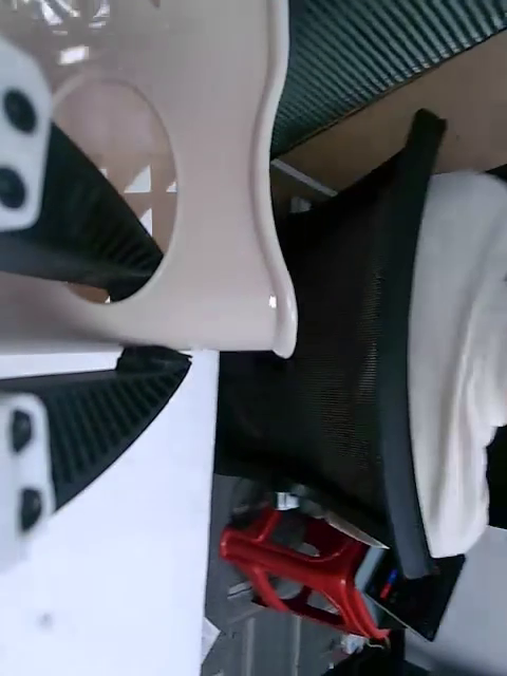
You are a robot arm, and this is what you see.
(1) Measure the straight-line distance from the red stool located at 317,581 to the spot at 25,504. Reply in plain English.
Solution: The segment joining the red stool located at 317,581 and the spot at 25,504 has a length of 1.145 m.
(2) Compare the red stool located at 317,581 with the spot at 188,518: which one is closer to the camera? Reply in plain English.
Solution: For the red stool located at 317,581 versus the spot at 188,518, closer to the camera is the spot at 188,518.
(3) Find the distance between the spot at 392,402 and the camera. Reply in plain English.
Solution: From where the picture was taken, the spot at 392,402 is about 0.429 m away.
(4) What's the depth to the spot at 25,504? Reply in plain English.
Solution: In this image, the depth of the spot at 25,504 is roughly 0.075 m.
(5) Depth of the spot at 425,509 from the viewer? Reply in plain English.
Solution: The camera depth at the spot at 425,509 is 0.462 m.
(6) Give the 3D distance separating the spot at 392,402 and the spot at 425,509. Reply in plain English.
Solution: The actual distance between the spot at 392,402 and the spot at 425,509 is close to 0.119 m.
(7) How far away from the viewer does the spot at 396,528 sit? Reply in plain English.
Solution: Relative to the camera, the spot at 396,528 sits at a depth of 0.419 m.
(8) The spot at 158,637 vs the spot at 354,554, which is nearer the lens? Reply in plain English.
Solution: Looking at the spot at 158,637 and the spot at 354,554, the camera sits closer to the spot at 158,637.
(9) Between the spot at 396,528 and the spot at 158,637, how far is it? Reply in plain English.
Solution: The distance separating the spot at 158,637 and the spot at 396,528 is roughly 0.240 m.
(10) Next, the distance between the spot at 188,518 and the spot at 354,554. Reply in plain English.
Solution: From the spot at 188,518 to the spot at 354,554 it is 0.731 m.
